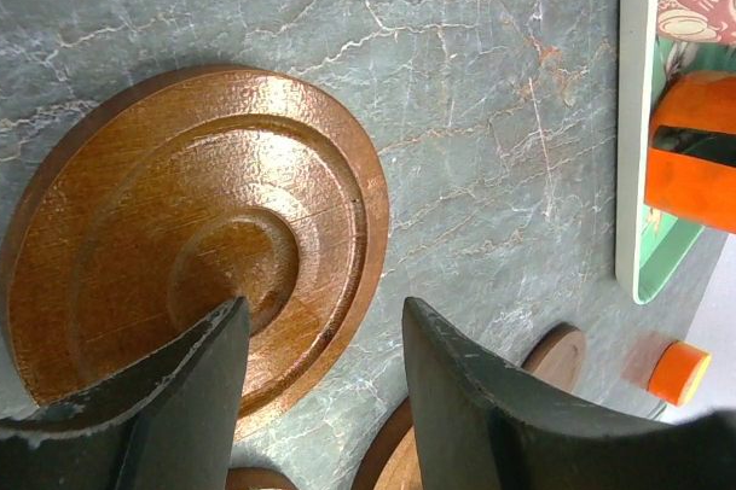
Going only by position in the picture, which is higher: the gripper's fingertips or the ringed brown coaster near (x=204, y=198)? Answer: the ringed brown coaster near (x=204, y=198)
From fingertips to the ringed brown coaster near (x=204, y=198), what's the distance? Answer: 1.8in
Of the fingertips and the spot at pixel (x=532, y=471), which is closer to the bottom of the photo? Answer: the spot at pixel (x=532, y=471)
